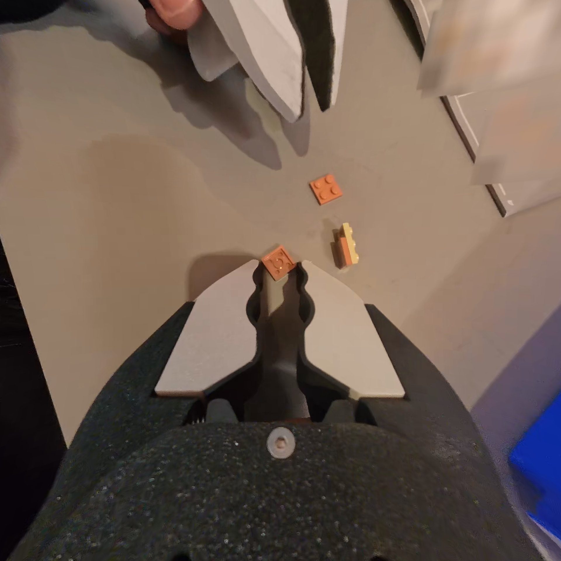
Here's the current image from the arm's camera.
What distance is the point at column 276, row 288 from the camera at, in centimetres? Approximately 14.6cm
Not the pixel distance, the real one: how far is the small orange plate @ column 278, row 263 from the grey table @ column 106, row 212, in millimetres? Approximately 114mm
